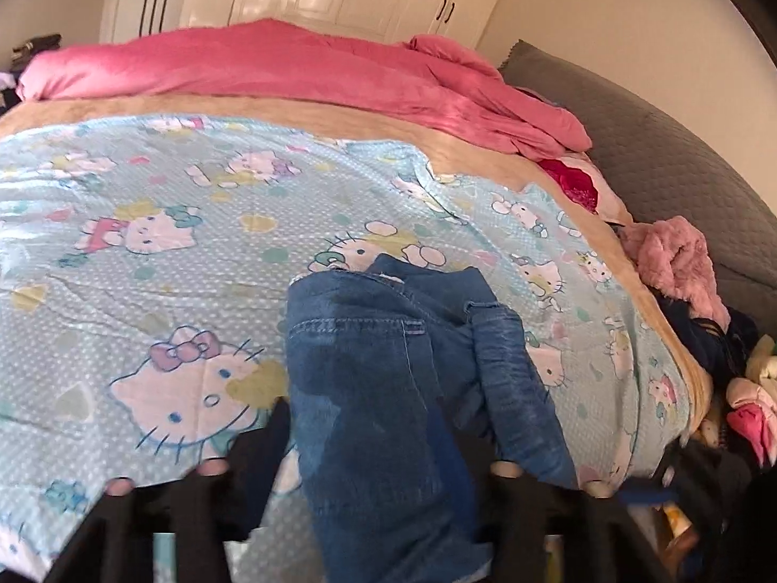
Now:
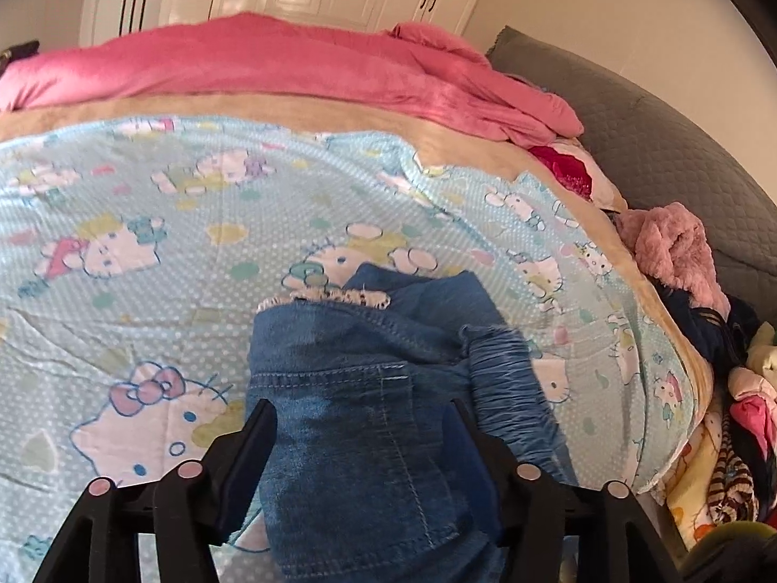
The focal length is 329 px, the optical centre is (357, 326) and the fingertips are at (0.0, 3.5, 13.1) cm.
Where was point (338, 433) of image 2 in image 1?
[367, 382]
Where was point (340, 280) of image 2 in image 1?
[360, 268]
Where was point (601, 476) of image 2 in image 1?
[594, 456]
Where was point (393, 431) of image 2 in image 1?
[415, 382]
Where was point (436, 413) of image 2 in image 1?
[448, 371]
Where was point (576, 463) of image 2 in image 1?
[569, 442]
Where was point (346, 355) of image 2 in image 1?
[375, 310]
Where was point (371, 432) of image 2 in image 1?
[395, 382]
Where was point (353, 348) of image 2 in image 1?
[381, 306]
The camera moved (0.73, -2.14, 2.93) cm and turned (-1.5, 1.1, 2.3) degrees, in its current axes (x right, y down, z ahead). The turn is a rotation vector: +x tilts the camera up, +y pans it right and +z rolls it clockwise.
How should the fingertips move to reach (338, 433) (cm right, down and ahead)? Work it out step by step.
In image 1: (367, 382)
Lens distortion: small
Corrected for the turn = (367, 382) rotated by (1.5, -1.1, -2.3) degrees = (363, 373)
Disparity in y = 373 - 433 = -60 px
Pixels from centre = 373 - 326 = 47 px
Depth = (focal length · move down - pixels from centre · move ahead) / disparity = (329 · (-2.14) - 47 · 2.93) / (-60) = (-704.06 - 137.71) / (-60) = -841.77 / (-60) = 14.0 cm
Right of the camera ≈ -0.9 cm
Down from the camera ≈ 4.7 cm
Offset = (right, down, depth) - fingertips = (-0.9, 4.7, 14.0) - (0.0, 3.5, 13.1) = (-0.9, 1.2, 0.9) cm
Between the fingers? maybe
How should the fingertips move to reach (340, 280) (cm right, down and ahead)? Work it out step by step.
In image 1: (360, 268)
Lens distortion: small
Corrected for the turn = (360, 268) rotated by (1.5, -1.1, -2.3) degrees = (351, 259)
Disparity in y = 259 - 280 = -21 px
Pixels from centre = 259 - 326 = -67 px
Depth = (focal length · move down - pixels from centre · move ahead) / disparity = (329 · (-2.14) - (-67) · 2.93) / (-21) = (-704.06 - (-196.31)) / (-21) = -507.75 / (-21) = 24.2 cm
Right of the camera = (x - centre x) · depth / focal length = (340 - 357) · 24.2 / 329 = -1.3 cm
Down from the camera = (y - centre y) · depth / focal length = (280 - 326) · 24.2 / 329 = -3.4 cm
Offset = (right, down, depth) - fingertips = (-1.3, -3.4, 24.2) - (0.0, 3.5, 13.1) = (-1.3, -6.9, 11.1) cm
Between the fingers? no
